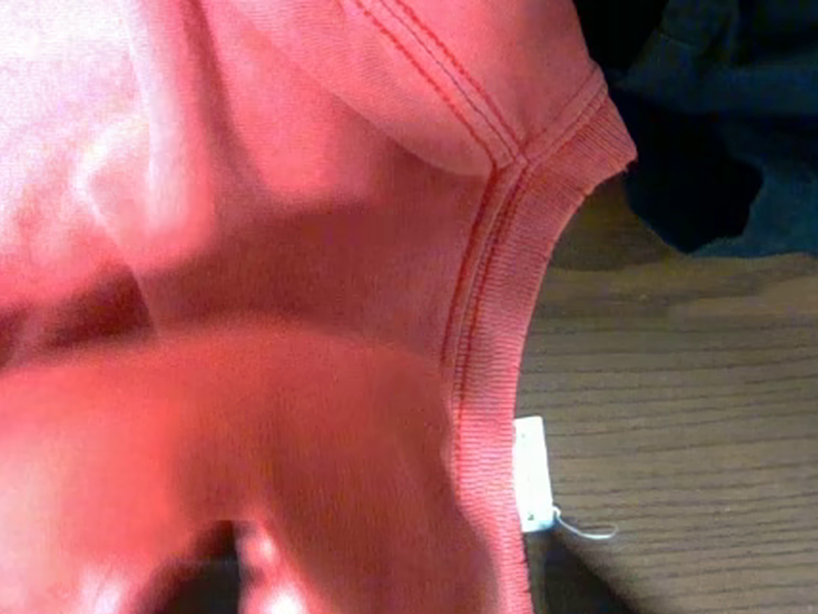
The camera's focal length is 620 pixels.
- Because of the cloth located at (94, 173), which side of the frame is the risky lane, right or left?
- Left
- Is the strip of image to the left of the navy garment located at (811, 108) narrower than the strip to its right?
- No
- If x were measured rightward from the left edge, which of the cloth located at (94, 173) and the image centre would have the higher x, the object or the centre?
- The centre
